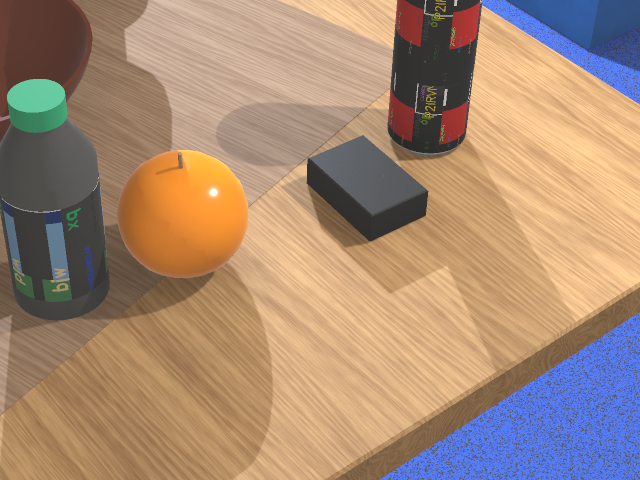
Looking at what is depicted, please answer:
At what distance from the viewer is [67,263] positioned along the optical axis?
763mm

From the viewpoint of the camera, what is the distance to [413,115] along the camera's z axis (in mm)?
890

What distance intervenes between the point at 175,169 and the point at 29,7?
0.25 m

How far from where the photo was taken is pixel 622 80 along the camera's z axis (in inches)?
85.27

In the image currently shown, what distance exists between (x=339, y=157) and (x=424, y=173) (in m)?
0.06

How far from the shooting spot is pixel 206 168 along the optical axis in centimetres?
78.7

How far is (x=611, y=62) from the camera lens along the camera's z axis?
7.225 ft

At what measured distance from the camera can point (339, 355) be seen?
776mm

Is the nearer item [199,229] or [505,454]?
[199,229]

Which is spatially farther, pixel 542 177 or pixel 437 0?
pixel 542 177

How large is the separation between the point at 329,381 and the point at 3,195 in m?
0.20

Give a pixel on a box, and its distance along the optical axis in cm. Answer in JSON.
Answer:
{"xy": [367, 187], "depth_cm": 85.2}

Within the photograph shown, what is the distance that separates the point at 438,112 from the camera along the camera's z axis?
2.902 ft

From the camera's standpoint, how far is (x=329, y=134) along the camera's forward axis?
0.93 metres

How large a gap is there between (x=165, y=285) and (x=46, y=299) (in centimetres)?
7.3

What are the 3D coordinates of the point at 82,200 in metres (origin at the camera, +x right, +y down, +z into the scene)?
(-0.128, -0.021, 0.742)

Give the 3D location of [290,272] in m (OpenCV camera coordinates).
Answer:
(-0.018, 0.020, 0.825)

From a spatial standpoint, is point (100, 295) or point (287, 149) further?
point (287, 149)
